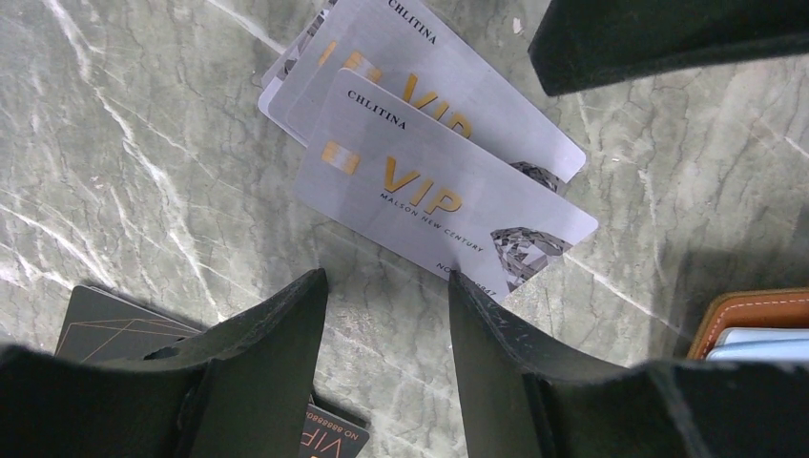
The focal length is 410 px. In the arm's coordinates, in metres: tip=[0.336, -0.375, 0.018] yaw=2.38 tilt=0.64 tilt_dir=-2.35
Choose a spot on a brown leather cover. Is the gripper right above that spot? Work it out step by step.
Brown leather cover: pixel (777, 307)
Where the gripper would land: (386, 276)
Error right in the image ≈ 0.129 m
Error up in the image ≈ -0.003 m
Image right, in the arm's axes = (cos(yaw), sin(yaw)) = (cos(2.38), sin(2.38)) = (-0.724, 0.690)
Image up, in the arm's axes = (-sin(yaw), cos(yaw)) = (-0.690, -0.724)
Move = error right × image right + error up × image up = 0.129 × (-0.724, 0.690) + (-0.003) × (-0.690, -0.724) = (-0.091, 0.091) m
New position = tip + move = (0.336, -0.375) + (-0.091, 0.091) = (0.245, -0.284) m
Length of the move = √((-0.091)² + 0.091²) = 0.129 m
Lined up (within 0.02 m)? 0.129 ≥ 0.02, so no
